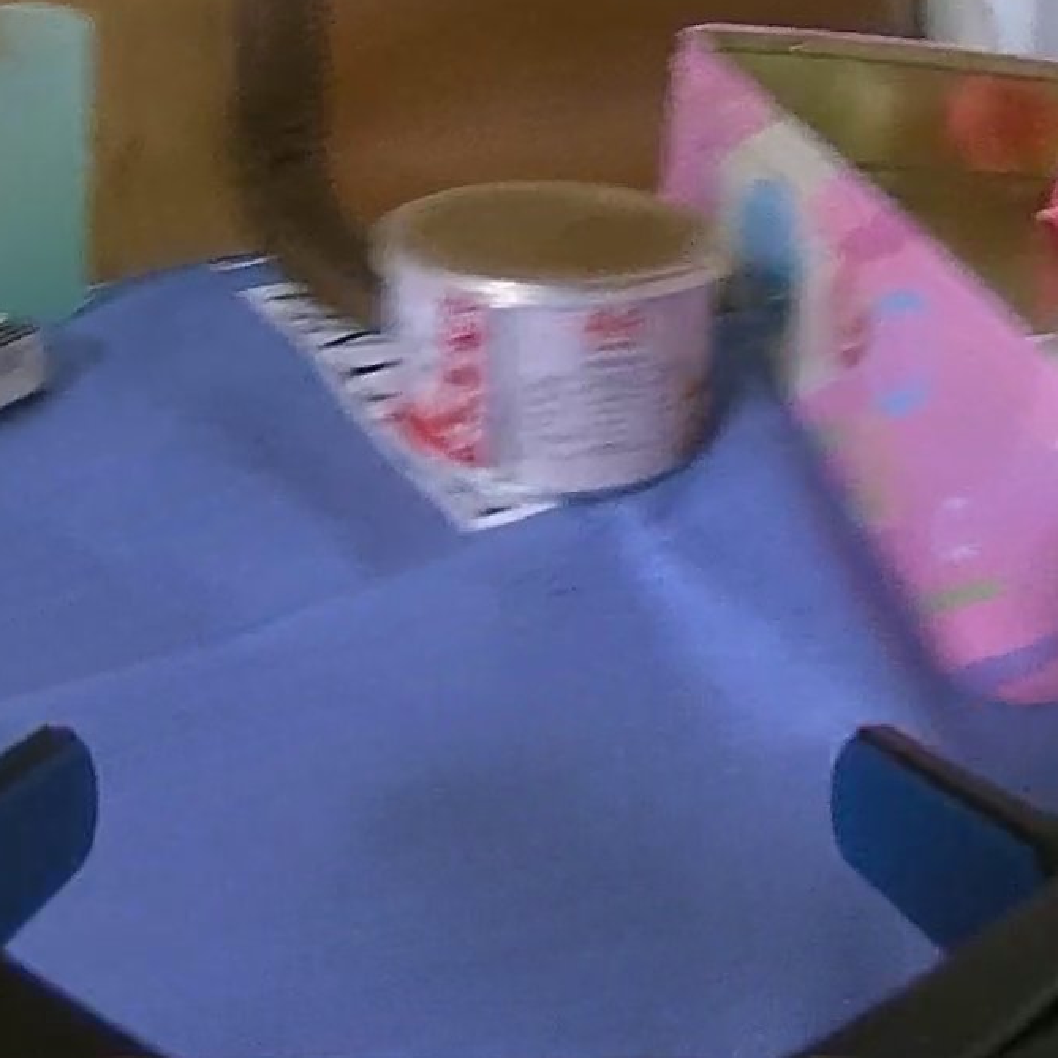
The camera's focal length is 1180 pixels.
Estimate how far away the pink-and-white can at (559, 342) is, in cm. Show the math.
Physical size: about 7.8 cm
Edge pixels: (391, 342), (714, 342)
Size in the image = 714 - 391 = 323 px
Distance from the camera = focal length * physical size / size in the image = 1180 * 7.8 / 323 = 28.5 cm
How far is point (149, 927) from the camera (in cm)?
17.1
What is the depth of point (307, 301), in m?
0.394
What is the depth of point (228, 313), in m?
0.375
